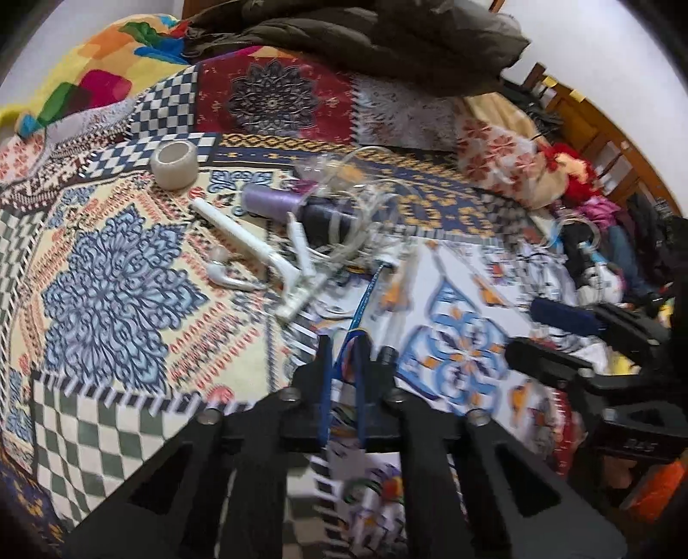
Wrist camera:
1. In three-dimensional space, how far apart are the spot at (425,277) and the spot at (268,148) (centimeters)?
17.3 cm
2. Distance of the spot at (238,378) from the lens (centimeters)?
11.6 cm
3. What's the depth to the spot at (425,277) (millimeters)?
182 mm
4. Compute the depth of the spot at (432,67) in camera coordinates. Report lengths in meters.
0.245 m
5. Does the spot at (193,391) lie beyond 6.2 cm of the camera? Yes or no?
yes
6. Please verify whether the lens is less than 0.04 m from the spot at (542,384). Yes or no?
no
